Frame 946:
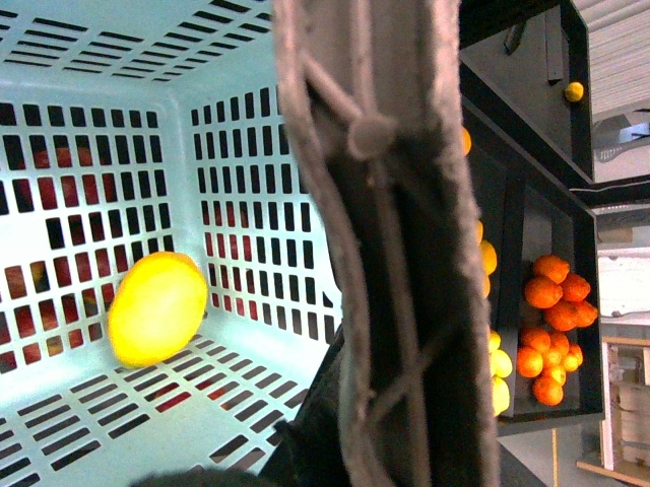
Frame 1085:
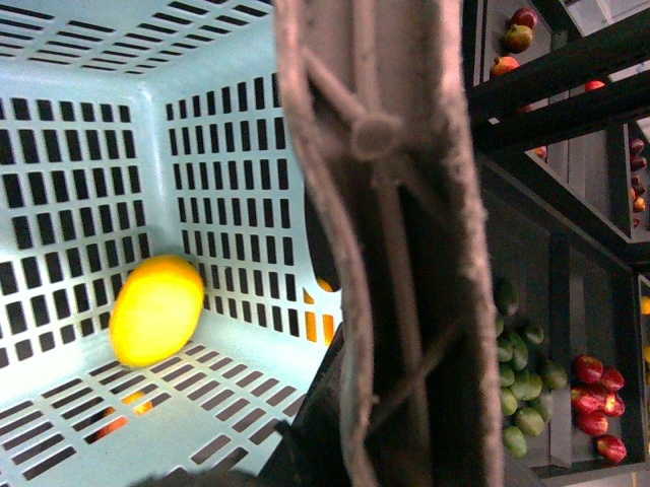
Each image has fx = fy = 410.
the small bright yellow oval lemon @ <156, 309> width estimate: 6 centimeters
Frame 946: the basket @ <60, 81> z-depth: 26 centimeters
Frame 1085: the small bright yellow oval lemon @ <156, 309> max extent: 9 centimeters
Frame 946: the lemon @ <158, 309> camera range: 28 centimeters
